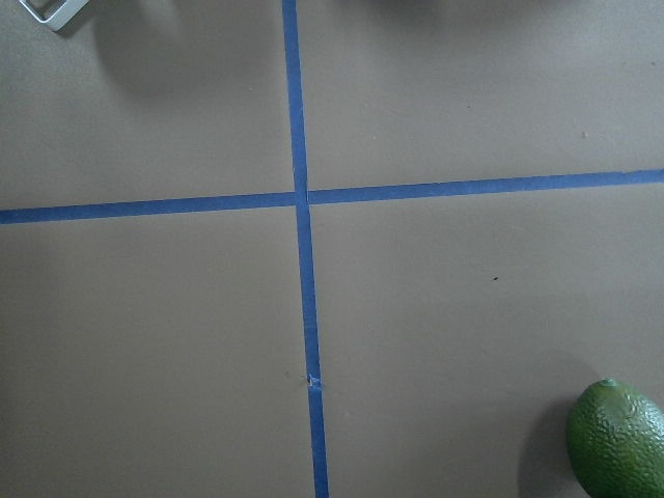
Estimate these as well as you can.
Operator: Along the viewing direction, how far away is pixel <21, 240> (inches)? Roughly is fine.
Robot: 13 in.
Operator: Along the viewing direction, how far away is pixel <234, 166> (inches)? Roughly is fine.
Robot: 14 in.
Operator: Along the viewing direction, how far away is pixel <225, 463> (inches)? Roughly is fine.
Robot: 14 in.
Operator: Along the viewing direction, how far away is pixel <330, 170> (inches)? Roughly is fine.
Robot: 14 in.
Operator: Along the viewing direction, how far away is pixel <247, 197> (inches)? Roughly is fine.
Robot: 14 in.
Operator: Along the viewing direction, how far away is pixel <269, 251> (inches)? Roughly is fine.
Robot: 14 in.
